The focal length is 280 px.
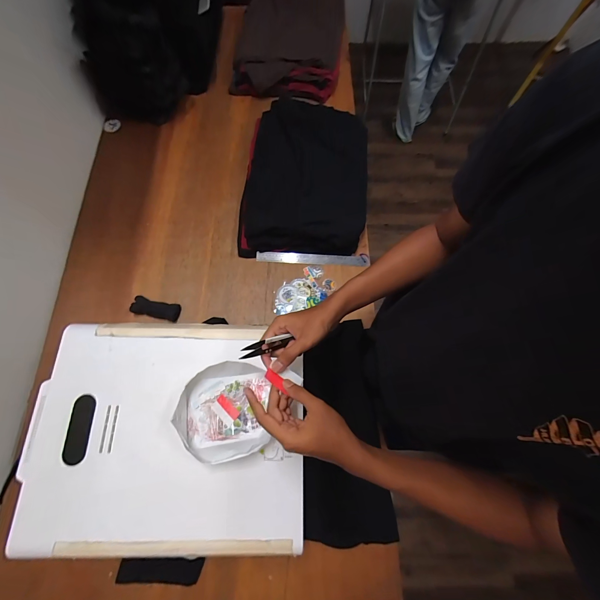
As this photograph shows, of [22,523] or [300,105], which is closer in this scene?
[22,523]

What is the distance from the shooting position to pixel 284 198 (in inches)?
40.62

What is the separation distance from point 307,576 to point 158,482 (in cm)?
38.6

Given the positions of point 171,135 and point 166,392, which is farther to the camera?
point 171,135

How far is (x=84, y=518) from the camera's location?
0.489m

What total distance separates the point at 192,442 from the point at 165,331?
0.227 meters

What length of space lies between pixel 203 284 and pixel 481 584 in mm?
1708

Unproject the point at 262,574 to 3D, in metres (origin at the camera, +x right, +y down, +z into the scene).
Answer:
(-0.081, 0.589, 0.599)

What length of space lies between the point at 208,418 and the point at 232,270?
42.9 centimetres

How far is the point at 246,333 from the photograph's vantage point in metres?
0.593

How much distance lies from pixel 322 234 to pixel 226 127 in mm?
600

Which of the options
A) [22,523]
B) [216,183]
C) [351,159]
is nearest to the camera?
[22,523]

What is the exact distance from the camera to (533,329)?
38.5cm

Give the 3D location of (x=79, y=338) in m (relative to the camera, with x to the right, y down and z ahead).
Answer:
(-0.454, 0.080, 0.574)

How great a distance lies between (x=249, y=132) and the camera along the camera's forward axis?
103.1 cm

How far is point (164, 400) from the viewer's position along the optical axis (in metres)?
0.551

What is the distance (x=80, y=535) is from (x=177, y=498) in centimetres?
16.7

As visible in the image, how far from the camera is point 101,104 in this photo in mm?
936

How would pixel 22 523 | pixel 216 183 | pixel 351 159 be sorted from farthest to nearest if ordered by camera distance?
pixel 351 159, pixel 216 183, pixel 22 523

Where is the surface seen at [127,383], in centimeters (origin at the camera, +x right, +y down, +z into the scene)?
(-34.3, 16.6, 55.3)

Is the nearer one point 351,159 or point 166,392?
point 166,392

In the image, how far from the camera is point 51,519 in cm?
48.5

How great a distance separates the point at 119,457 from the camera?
20.46 inches
